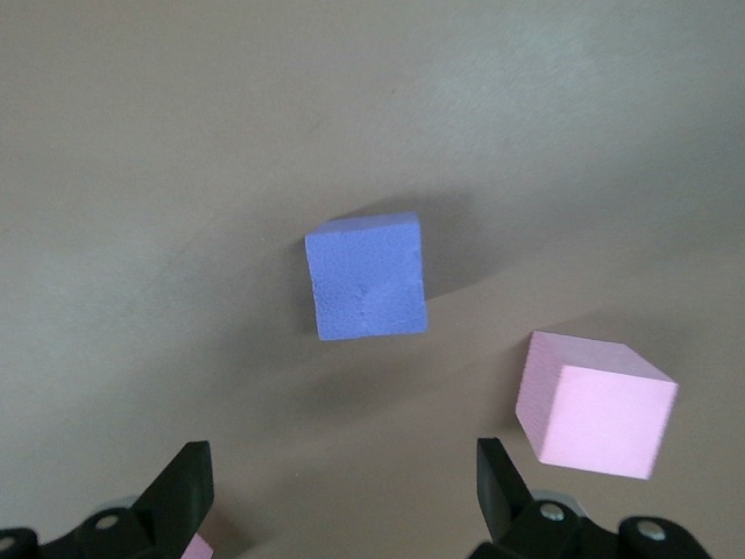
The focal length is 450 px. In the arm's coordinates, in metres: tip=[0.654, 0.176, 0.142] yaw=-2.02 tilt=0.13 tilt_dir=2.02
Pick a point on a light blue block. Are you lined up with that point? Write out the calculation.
Light blue block: pixel (363, 259)
Where the gripper would land: (374, 324)
Error right in the image ≈ 0.000 m
Error up in the image ≈ 0.055 m
Image right, in the arm's axes = (cos(yaw), sin(yaw)) = (cos(-2.02), sin(-2.02)) = (-0.434, -0.901)
Image up, in the arm's axes = (-sin(yaw), cos(yaw)) = (0.901, -0.434)
Move = error right · image right + error up · image up = 0.000 · (-0.434, -0.901) + 0.055 · (0.901, -0.434) = (0.050, -0.024) m
Target = tip + move = (0.654, 0.176) + (0.050, -0.024) = (0.704, 0.152) m
Length of the move = √(0.050² + (-0.024)²) = 0.055 m
Lined up (within 0.02 m)? 0.055 ≥ 0.02, so no
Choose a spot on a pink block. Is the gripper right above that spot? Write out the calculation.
Pink block: pixel (594, 402)
Where the gripper would land: (374, 324)
Error right in the image ≈ 0.124 m
Error up in the image ≈ -0.025 m
Image right, in the arm's axes = (cos(yaw), sin(yaw)) = (cos(-2.02), sin(-2.02)) = (-0.434, -0.901)
Image up, in the arm's axes = (-sin(yaw), cos(yaw)) = (0.901, -0.434)
Move = error right · image right + error up · image up = 0.124 · (-0.434, -0.901) + (-0.025) · (0.901, -0.434) = (-0.076, -0.101) m
Target = tip + move = (0.654, 0.176) + (-0.076, -0.101) = (0.578, 0.075) m
Length of the move = √((-0.076)² + (-0.101)²) = 0.126 m
Lined up (within 0.02 m)? 0.126 ≥ 0.02, so no
